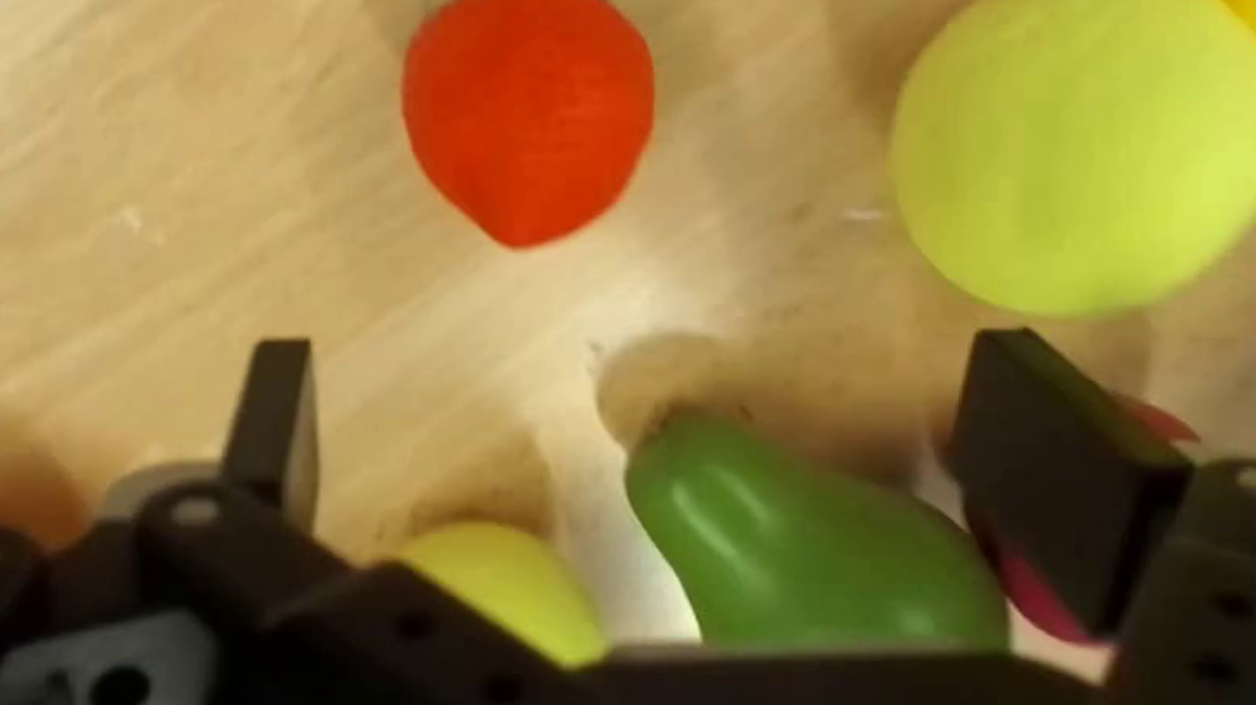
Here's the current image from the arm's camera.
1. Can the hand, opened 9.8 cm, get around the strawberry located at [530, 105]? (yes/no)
Yes
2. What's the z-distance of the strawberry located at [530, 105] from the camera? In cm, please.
18.6 cm, roughly.
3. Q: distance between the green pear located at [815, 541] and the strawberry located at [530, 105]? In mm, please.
It comes to 113 mm.
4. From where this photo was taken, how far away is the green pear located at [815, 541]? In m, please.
Looks like 0.240 m.
